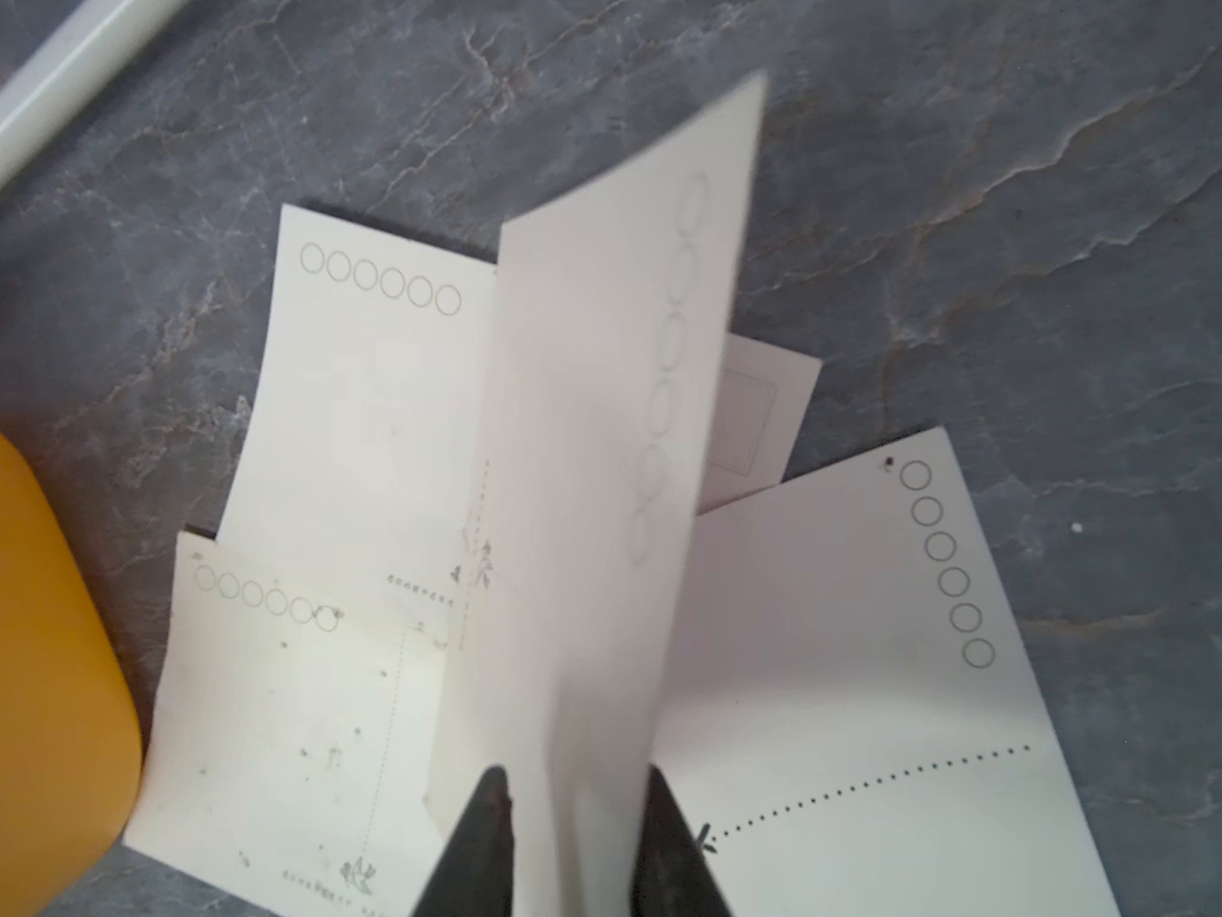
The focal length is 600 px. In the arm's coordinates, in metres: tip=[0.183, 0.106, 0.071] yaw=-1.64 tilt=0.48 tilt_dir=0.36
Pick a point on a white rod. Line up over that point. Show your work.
White rod: pixel (118, 13)
Where the gripper would land: (569, 806)
Error right in the picture: about -0.126 m
Error up in the picture: about 0.154 m
Picture right, in the arm's axes = (cos(yaw), sin(yaw)) = (cos(-1.64), sin(-1.64)) = (-0.069, -0.998)
Picture up, in the arm's axes = (-sin(yaw), cos(yaw)) = (0.998, -0.069)
Move = error right * picture right + error up * picture up = -0.126 * (-0.069, -0.998) + 0.154 * (0.998, -0.069) = (0.162, 0.115) m
Target = tip + move = (0.183, 0.106) + (0.162, 0.115) = (0.345, 0.221) m
Length of the move = sqrt(0.162^2 + 0.115^2) = 0.199 m
Lined up already (within 0.02 m)? 0.199 >= 0.02, so no
